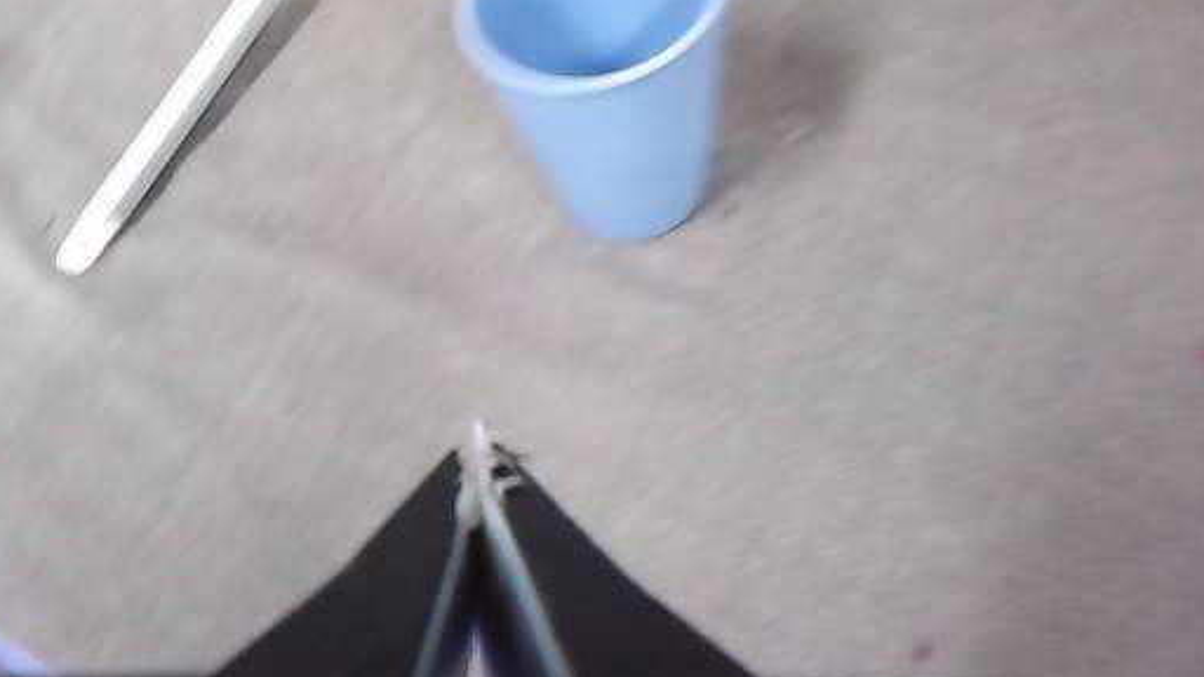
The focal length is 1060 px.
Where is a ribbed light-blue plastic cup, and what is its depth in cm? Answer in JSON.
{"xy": [593, 5], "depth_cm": 36.8}
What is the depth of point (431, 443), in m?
0.379
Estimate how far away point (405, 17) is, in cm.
48.7
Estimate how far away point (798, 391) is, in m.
0.356
